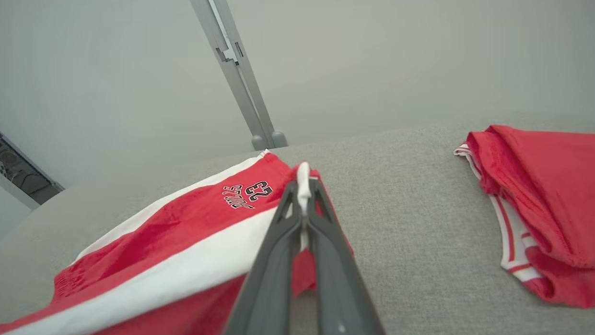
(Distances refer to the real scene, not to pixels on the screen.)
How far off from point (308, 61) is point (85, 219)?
1.827 feet

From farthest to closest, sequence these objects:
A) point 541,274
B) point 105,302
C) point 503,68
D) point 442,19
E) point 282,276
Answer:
point 503,68 > point 442,19 > point 541,274 > point 105,302 > point 282,276

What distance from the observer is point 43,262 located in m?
0.323

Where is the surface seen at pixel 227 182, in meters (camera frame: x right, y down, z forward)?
(-0.098, 0.021, 0.333)

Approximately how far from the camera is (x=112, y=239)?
0.304m

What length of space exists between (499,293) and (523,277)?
0.020 meters

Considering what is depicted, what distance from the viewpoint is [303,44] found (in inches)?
22.27

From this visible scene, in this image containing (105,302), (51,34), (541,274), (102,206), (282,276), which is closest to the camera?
(282,276)

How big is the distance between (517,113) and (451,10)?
29.4cm

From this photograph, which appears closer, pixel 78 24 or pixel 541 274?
pixel 541 274

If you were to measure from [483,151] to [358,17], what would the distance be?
0.424 m

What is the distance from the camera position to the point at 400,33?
20.85 inches

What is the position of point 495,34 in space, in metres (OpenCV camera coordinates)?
(0.436, -0.292, 0.508)

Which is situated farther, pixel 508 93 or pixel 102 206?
pixel 508 93

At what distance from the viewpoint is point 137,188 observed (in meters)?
0.415

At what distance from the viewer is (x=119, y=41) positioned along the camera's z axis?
606mm

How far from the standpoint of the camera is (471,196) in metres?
0.235

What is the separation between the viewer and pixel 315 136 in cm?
72.5

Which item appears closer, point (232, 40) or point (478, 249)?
point (478, 249)

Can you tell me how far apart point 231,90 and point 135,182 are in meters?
0.353

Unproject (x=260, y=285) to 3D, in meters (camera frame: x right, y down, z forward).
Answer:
(-0.010, 0.030, 0.060)

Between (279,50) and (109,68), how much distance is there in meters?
0.501

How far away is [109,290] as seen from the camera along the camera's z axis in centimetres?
12.1
